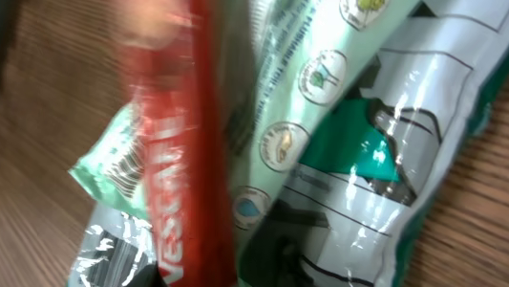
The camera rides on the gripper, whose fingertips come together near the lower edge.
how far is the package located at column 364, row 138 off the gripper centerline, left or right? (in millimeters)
right: 41 mm
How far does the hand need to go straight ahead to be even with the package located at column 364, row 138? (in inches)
0.4 in
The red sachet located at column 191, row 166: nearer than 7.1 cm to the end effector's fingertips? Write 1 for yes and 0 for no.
1
